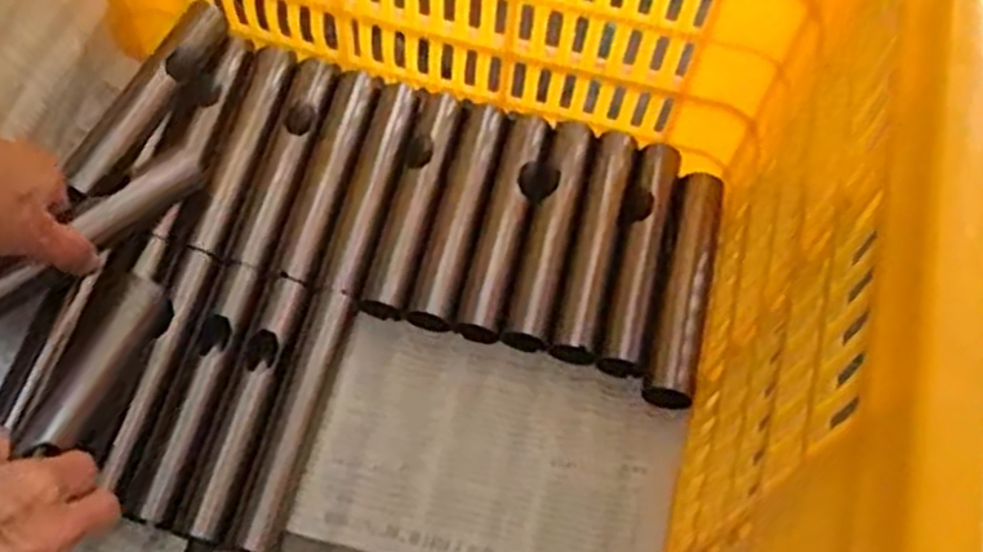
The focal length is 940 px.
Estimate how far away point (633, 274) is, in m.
0.515
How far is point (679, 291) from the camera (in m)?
0.506
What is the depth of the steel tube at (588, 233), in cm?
53.2
